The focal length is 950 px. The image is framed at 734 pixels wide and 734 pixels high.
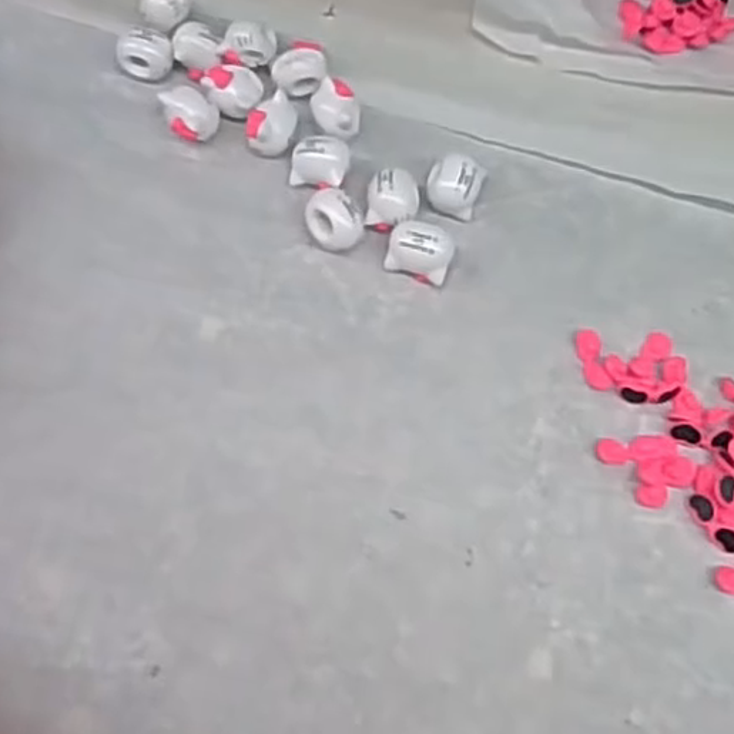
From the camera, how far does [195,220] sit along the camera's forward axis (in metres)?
0.390

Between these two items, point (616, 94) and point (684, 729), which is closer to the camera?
point (684, 729)

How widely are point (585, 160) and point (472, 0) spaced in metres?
0.089

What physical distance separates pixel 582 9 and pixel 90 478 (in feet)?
0.953

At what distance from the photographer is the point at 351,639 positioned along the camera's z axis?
0.340m

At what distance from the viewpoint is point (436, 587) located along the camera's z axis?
348 millimetres

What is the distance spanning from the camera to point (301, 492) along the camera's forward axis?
0.353 metres

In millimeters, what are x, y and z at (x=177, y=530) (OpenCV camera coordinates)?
(-69, 58, 345)

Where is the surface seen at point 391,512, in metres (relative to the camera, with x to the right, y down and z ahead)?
(0.008, 0.052, 0.354)

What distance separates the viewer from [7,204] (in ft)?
1.249

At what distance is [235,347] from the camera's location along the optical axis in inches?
14.64

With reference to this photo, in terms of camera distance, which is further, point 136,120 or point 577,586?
point 136,120

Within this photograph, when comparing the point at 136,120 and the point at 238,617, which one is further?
the point at 136,120

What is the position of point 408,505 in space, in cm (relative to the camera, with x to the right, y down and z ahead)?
(1.4, 4.9, 35.5)

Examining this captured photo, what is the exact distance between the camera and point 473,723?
0.334m

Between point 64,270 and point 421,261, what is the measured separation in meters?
0.144

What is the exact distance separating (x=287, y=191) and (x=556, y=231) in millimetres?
115

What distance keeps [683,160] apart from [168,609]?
280 mm

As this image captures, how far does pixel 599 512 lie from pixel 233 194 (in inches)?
7.59

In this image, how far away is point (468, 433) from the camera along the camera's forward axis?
1.208 ft

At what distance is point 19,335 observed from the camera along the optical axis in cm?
36.0
